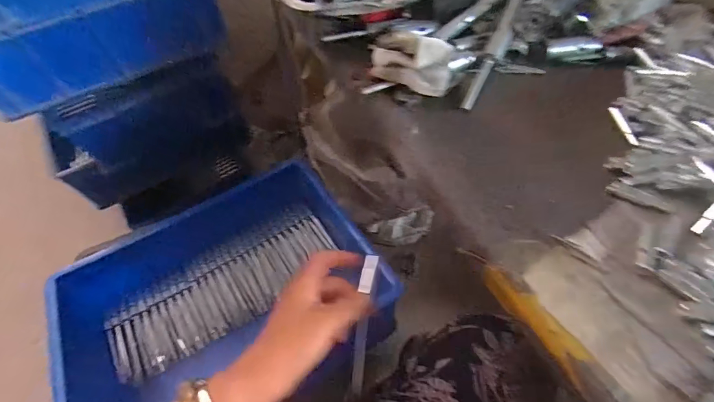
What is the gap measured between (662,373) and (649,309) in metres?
0.05

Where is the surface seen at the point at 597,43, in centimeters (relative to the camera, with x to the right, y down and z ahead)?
(29.5, -19.4, 44.4)

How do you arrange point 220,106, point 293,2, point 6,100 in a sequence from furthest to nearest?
1. point 220,106
2. point 6,100
3. point 293,2

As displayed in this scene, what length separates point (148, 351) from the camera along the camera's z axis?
54.9 centimetres

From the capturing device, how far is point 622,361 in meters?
0.27

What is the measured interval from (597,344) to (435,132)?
232 mm

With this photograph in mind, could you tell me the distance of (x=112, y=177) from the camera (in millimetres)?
795

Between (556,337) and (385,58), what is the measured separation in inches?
11.89

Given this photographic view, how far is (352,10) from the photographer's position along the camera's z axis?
428mm

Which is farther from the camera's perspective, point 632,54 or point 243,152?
point 243,152

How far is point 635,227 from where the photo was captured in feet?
1.07

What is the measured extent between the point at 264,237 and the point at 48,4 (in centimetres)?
45.0

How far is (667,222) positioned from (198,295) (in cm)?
60.3

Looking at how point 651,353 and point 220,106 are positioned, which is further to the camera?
point 220,106

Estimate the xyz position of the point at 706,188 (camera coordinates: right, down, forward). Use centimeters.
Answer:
(31.4, -1.1, 32.4)

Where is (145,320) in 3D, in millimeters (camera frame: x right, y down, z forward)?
(-328, 185, 559)

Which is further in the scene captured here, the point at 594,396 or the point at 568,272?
the point at 568,272

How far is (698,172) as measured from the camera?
0.34 metres

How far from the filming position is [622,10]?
43.7 centimetres

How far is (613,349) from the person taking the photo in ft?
0.89

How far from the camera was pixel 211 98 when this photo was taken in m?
0.79

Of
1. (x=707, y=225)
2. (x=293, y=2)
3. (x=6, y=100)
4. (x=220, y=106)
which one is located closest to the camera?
(x=707, y=225)

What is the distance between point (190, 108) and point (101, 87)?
6.59 inches
